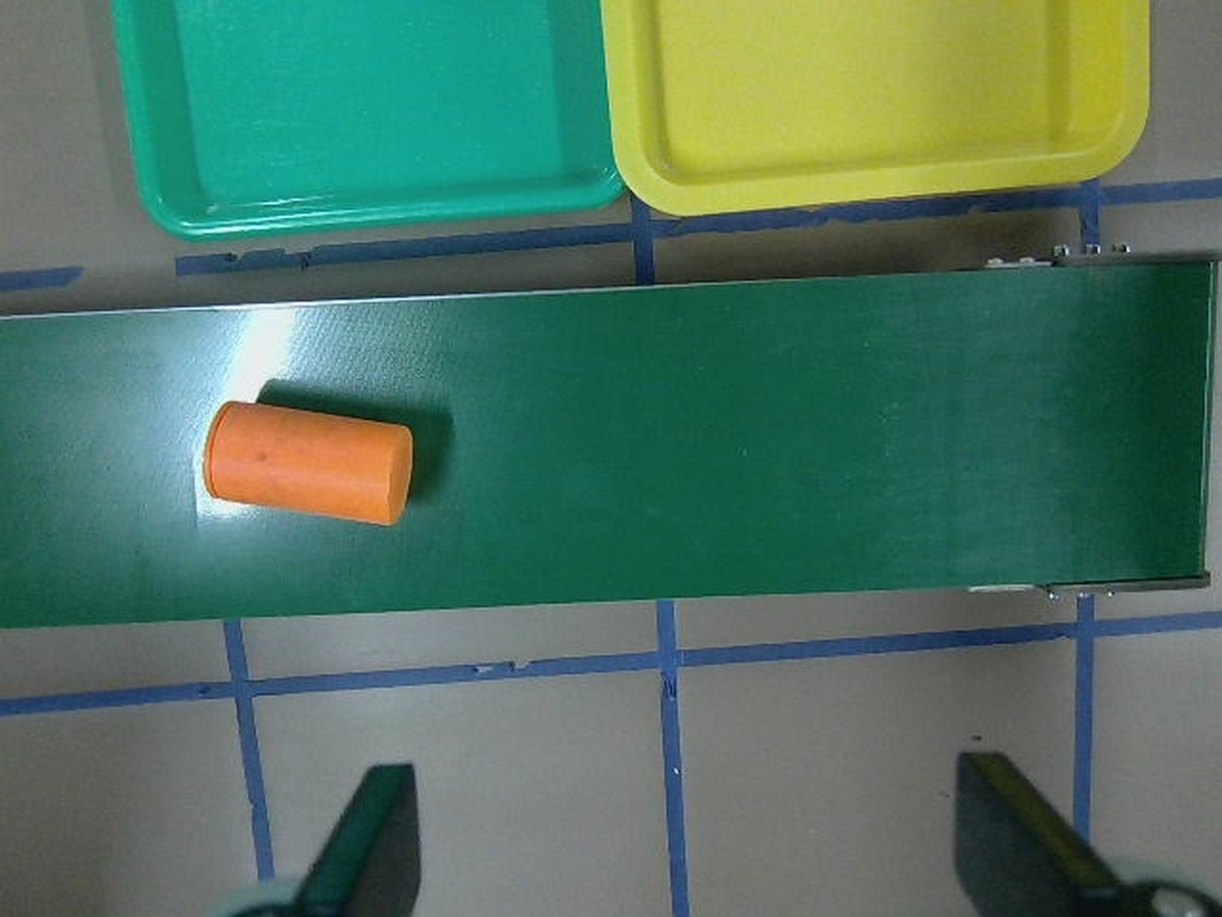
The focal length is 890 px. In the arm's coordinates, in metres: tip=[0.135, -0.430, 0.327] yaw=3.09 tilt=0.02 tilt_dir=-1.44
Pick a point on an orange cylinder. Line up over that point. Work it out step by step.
Orange cylinder: pixel (270, 457)
Going straight down, the gripper lands at: (644, 531)
Offset right in the picture ~ -0.166 m
Offset up in the picture ~ 0.040 m
Picture right, in the arm's axes = (cos(yaw), sin(yaw)) = (cos(3.09), sin(3.09)) = (-0.999, 0.052)
Picture up, in the arm's axes = (-sin(yaw), cos(yaw)) = (-0.052, -0.999)
Move = offset right * picture right + offset up * picture up = -0.166 * (-0.999, 0.052) + 0.040 * (-0.052, -0.999) = (0.164, -0.049) m
Goal = tip + move = (0.135, -0.430) + (0.164, -0.049) = (0.299, -0.479) m
Length of the move = sqrt(0.164**2 + (-0.049)**2) = 0.171 m
Lined up to begin with (within 0.02 m)? 0.171 >= 0.02, so no
